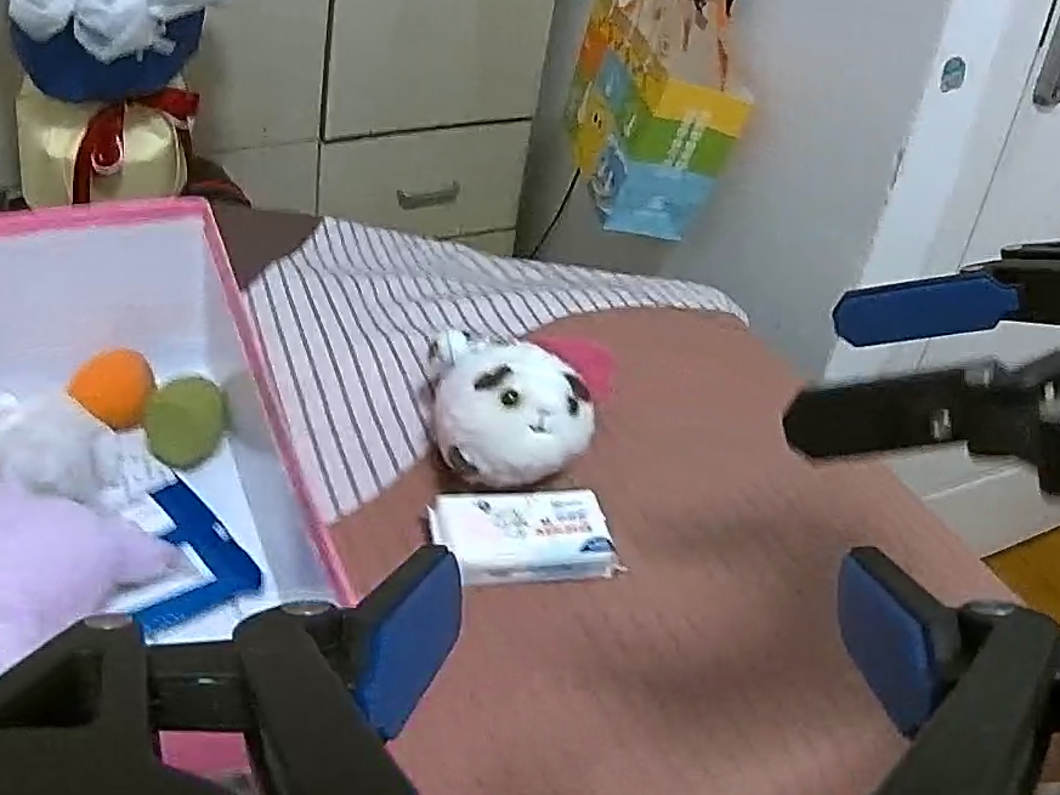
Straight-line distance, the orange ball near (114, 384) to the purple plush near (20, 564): 15.3 cm.
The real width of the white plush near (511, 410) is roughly 7.8 cm.
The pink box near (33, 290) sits 38.4 cm from the camera.
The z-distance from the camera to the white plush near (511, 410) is 41.9 cm.
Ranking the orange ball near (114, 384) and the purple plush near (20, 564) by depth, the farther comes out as the orange ball.
